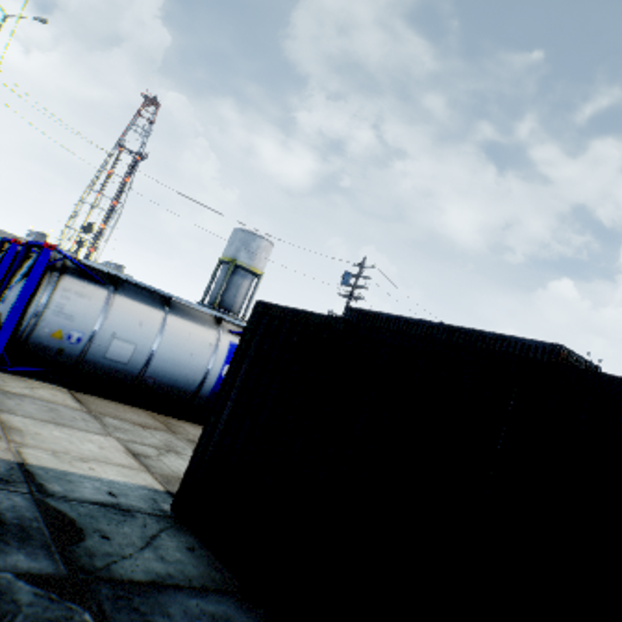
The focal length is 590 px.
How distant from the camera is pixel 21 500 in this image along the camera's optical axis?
23.0ft

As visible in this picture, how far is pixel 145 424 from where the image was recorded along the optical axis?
14.3 m

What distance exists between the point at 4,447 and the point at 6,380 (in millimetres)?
5397

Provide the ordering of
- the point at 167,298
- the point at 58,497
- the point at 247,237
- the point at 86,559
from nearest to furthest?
the point at 86,559 → the point at 58,497 → the point at 167,298 → the point at 247,237

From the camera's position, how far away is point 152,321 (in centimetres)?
1593

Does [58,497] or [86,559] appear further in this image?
[58,497]

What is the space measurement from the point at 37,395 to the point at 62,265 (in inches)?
129

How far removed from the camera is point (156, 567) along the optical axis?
21.2 feet

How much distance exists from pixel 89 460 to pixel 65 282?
6425mm

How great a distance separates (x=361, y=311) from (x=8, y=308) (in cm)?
1623

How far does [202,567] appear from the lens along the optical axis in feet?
22.6

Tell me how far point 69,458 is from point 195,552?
306cm

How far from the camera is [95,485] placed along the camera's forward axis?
845 cm

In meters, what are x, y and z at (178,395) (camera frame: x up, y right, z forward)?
(-2.10, -3.41, 16.68)

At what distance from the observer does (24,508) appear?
6.84m

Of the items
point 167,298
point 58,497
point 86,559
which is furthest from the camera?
point 167,298

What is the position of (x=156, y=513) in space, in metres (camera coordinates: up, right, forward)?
(-2.50, -1.90, 8.18)

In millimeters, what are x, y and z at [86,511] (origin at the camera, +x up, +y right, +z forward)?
(-2195, -2481, 7363)

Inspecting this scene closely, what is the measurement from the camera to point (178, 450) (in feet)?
41.6

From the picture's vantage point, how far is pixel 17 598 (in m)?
5.00

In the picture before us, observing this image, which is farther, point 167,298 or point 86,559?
point 167,298

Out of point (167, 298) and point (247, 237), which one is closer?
point (167, 298)

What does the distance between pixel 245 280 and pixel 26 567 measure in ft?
165
